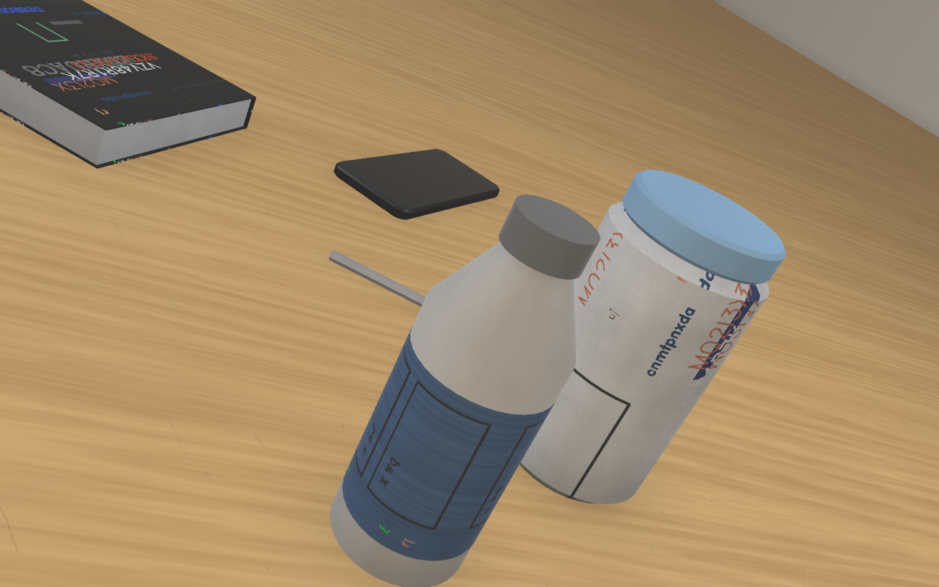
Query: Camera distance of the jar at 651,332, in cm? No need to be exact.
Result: The depth is 35 cm.
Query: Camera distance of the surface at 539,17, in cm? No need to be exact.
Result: The depth is 162 cm.
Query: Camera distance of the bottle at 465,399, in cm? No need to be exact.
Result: The depth is 27 cm.
